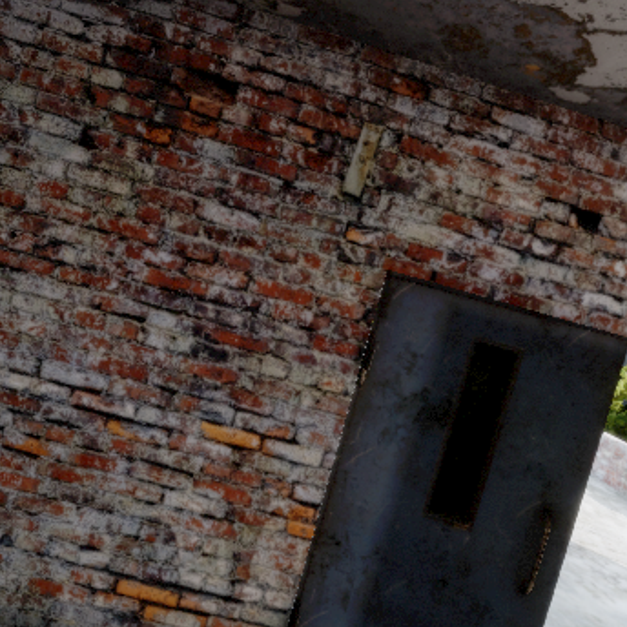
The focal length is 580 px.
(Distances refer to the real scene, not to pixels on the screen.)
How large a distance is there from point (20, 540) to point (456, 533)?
212 cm

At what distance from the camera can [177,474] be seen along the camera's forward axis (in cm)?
287

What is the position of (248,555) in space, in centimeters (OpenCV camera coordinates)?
(-32, 121, 291)

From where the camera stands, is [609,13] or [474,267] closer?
[609,13]

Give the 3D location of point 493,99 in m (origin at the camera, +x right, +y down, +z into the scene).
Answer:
(0.88, -1.04, 2.85)

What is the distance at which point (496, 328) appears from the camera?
2.81 meters

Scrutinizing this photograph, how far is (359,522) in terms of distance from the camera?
2.89 metres

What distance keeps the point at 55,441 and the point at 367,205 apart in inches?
74.5

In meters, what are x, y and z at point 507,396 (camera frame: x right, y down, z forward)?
(0.94, 0.41, 2.80)

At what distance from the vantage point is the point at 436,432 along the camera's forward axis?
2844 mm

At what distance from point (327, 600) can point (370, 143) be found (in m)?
2.28

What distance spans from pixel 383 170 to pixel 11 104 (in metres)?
1.75

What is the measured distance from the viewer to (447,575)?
285 cm

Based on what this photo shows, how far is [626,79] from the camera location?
242 cm

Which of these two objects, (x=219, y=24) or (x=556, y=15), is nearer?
(x=556, y=15)

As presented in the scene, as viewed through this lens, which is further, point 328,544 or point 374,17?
point 328,544

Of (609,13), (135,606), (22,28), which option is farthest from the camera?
(135,606)

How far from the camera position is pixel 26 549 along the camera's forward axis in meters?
2.85

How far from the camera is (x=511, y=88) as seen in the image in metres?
2.82

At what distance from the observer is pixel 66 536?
9.36ft

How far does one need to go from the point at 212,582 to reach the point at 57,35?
107 inches

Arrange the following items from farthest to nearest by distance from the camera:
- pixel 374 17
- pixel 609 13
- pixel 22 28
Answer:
pixel 22 28
pixel 374 17
pixel 609 13

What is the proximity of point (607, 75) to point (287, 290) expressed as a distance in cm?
168
